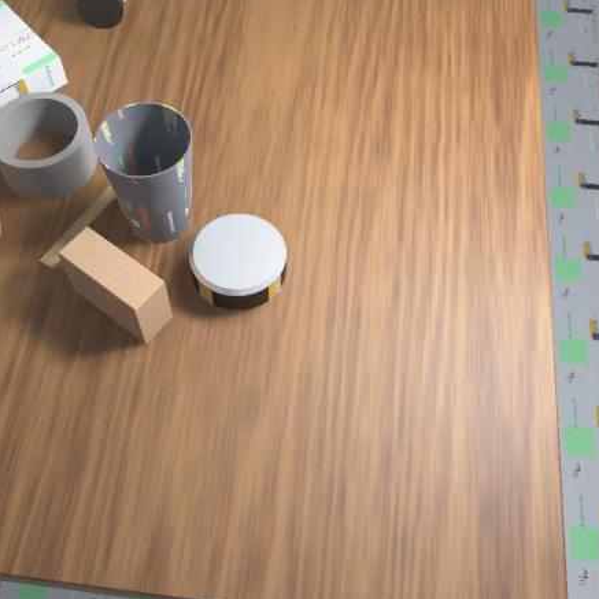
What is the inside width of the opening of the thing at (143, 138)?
7.8 cm

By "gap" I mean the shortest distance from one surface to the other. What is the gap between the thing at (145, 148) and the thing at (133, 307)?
3.7 cm

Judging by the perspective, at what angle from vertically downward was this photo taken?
30°

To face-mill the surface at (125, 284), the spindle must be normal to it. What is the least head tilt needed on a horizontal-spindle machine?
90°

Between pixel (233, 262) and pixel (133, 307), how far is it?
10.0 cm

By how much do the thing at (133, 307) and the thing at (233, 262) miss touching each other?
3.1 cm

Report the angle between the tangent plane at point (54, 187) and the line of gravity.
0°

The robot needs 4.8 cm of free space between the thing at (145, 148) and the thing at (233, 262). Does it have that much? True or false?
false

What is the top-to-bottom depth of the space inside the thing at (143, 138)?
10.4 cm

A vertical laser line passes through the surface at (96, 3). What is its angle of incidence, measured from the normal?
90°

